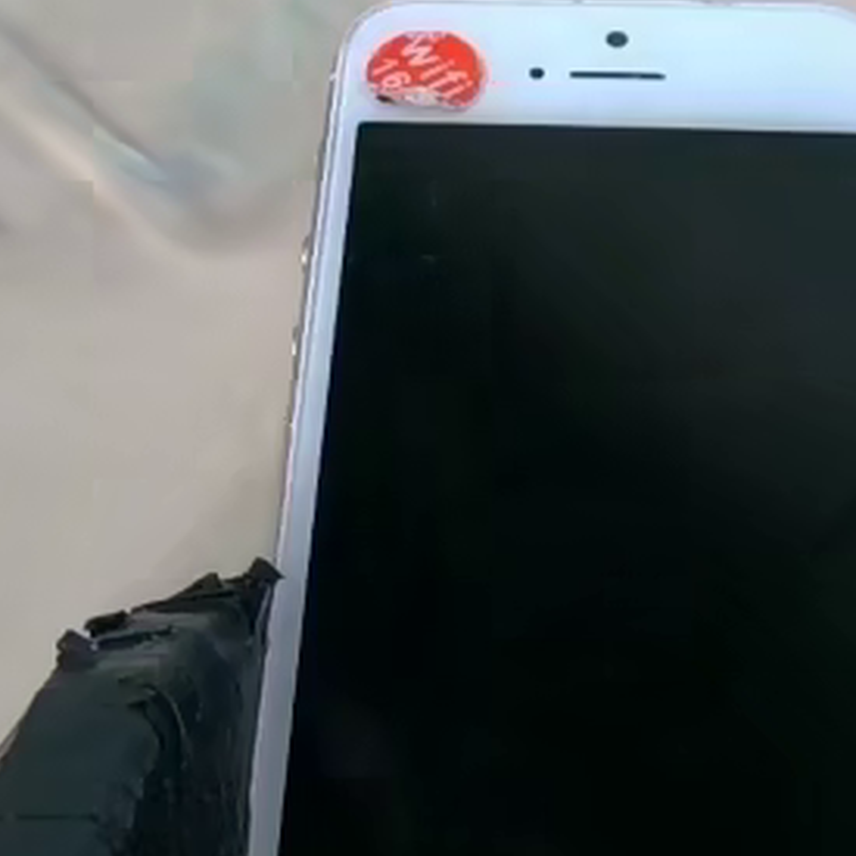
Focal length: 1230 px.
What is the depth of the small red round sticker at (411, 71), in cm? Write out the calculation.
Actual span ≈ 1.3 cm
Endpoints: (362, 71), (484, 71)
Apparent span = 484 − 362 = 122 px
Distance from the camera = focal length × actual span / apparent span = 1230 × 1.3 / 122 = 13.1 cm
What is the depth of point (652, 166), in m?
0.12
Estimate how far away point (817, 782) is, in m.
0.09
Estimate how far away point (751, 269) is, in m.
0.12
